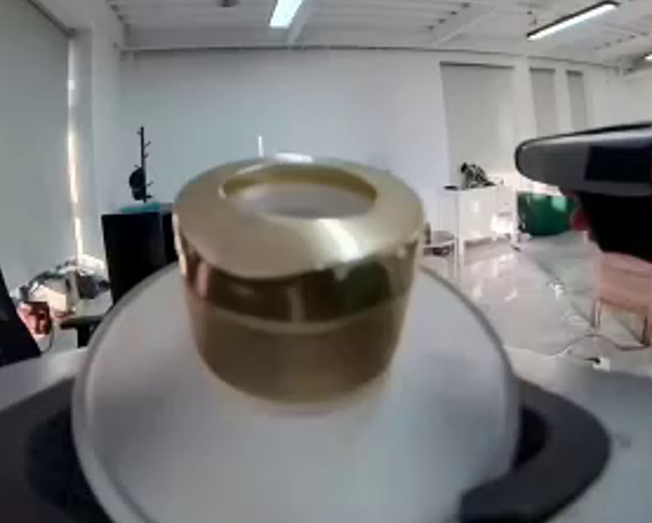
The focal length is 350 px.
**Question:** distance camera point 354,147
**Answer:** 4418 millimetres

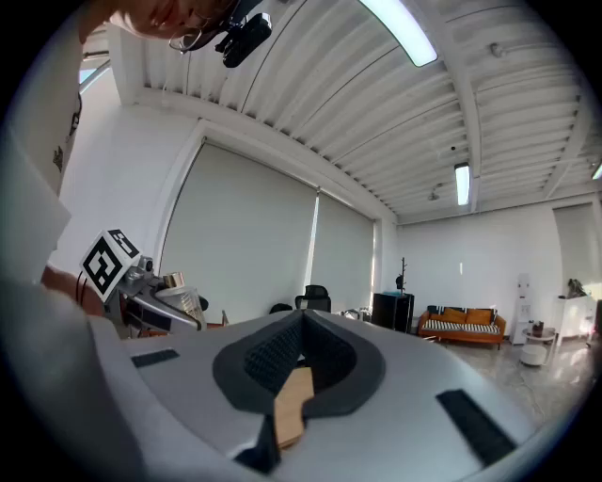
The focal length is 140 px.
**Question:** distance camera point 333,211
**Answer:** 2524 millimetres

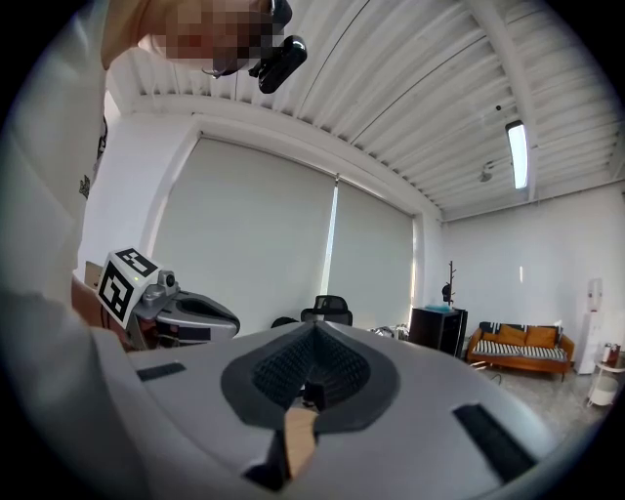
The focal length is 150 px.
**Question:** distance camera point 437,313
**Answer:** 1018 millimetres

